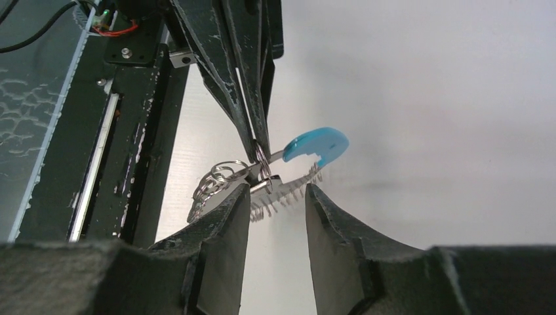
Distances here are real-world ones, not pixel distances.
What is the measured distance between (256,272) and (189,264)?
285 mm

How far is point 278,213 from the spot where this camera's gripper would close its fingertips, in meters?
0.195

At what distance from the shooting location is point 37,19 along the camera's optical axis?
1.382 feet

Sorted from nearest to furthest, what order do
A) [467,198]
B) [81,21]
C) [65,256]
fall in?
[65,256] → [467,198] → [81,21]

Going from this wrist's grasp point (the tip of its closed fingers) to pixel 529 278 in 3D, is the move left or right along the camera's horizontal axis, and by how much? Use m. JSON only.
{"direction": "right", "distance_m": 0.030}

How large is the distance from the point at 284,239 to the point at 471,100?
1.038ft

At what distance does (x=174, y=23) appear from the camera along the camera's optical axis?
0.596 feet

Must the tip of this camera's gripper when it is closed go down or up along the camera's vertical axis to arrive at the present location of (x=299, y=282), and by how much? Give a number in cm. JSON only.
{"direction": "down", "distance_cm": 12.3}

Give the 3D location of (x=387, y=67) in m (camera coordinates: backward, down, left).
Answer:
(-0.401, -0.129, -0.153)

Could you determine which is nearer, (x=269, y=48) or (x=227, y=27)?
(x=227, y=27)

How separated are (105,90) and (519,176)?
0.557 meters

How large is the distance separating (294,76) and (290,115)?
0.198 feet

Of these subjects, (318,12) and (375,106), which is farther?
(318,12)

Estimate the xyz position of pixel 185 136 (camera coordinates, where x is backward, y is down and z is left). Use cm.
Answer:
(-36.9, -2.7, 12.4)

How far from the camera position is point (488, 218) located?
337 millimetres

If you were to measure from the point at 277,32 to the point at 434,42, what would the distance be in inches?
13.27

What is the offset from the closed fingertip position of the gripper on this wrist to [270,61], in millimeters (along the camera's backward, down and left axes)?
(-44, -83, 5)

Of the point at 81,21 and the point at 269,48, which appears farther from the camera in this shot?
the point at 81,21

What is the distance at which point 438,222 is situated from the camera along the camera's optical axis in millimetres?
336

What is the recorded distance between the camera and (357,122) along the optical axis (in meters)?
0.375

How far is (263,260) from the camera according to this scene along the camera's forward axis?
1.058 ft

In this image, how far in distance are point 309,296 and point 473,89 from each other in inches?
13.91

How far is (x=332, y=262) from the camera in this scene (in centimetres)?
7.9

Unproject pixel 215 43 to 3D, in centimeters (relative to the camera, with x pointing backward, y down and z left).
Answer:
(-14.4, -5.8, 3.3)

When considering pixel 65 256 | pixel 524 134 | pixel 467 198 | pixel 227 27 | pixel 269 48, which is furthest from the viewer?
pixel 524 134

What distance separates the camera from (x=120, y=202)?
1.121 feet

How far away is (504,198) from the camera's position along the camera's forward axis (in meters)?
0.344
